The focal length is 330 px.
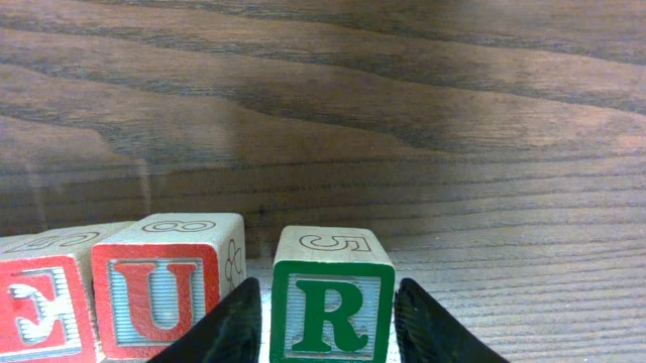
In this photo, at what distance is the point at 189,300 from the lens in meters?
0.078

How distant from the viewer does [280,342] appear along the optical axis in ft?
0.263

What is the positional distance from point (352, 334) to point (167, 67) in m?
0.093

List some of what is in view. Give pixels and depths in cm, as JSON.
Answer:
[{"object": "table", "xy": [404, 121], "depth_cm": 10.5}]

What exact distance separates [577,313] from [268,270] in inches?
4.43

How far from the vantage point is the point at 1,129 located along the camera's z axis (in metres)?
0.100

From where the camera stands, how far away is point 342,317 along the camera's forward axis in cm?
8.0

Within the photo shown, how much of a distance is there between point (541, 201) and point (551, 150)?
0.68 inches

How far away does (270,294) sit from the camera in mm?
112

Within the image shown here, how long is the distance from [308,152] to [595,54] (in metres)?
0.098

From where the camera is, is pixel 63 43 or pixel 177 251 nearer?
pixel 177 251

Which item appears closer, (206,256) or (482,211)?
(206,256)

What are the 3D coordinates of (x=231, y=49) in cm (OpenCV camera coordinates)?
(-2.8, -4.0, 10.0)

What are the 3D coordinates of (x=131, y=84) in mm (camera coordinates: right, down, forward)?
(-59, -30, 100)

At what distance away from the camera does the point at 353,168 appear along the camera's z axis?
107 millimetres

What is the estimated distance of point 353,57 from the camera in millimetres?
102

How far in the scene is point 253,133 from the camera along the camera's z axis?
0.103 m
